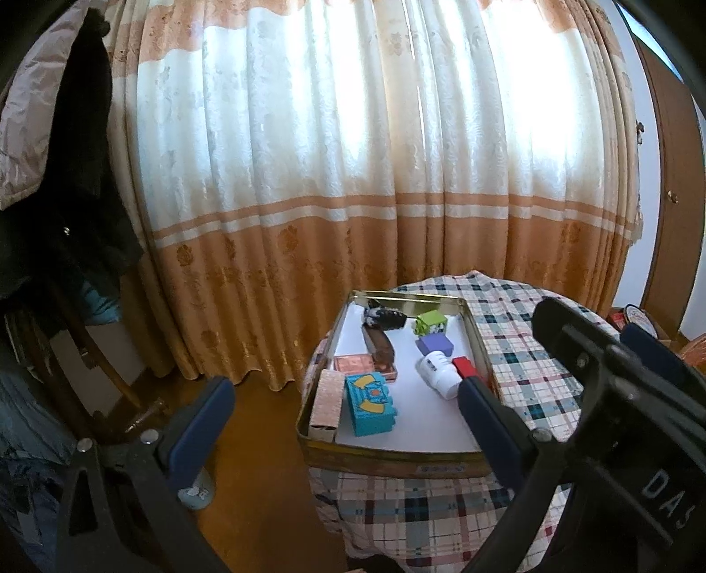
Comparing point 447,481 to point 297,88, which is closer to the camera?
point 447,481

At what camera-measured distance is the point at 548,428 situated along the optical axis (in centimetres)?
22.6

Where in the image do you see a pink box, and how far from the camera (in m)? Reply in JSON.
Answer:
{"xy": [327, 403], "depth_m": 0.239}

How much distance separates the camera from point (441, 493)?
0.19 m

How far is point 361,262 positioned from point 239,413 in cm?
77.4

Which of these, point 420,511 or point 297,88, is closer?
point 420,511

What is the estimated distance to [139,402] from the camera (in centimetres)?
65.4

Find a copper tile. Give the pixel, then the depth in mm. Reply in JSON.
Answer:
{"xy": [353, 363], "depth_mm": 326}

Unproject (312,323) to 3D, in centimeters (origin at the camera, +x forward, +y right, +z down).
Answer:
(94.1, -11.6, 7.7)

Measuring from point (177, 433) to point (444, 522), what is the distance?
22.2 cm

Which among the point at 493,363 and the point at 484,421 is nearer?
the point at 484,421

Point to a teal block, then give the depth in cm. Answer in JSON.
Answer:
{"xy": [370, 403], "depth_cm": 25.2}

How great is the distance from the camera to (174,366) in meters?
1.13

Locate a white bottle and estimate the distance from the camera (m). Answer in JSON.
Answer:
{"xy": [439, 372], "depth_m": 0.289}

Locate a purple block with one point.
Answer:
(436,344)

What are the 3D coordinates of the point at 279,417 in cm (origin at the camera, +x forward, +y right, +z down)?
(96.5, -25.9, 45.1)

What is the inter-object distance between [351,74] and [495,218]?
54.4 centimetres

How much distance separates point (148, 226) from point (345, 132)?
751 millimetres

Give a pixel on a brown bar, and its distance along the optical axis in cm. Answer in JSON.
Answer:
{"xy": [381, 346], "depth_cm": 32.7}

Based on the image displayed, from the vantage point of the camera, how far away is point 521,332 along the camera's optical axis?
390 millimetres

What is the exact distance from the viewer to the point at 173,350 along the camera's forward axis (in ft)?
3.33

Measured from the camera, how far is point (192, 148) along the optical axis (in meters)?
0.66

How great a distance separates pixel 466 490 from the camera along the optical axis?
18.6 cm
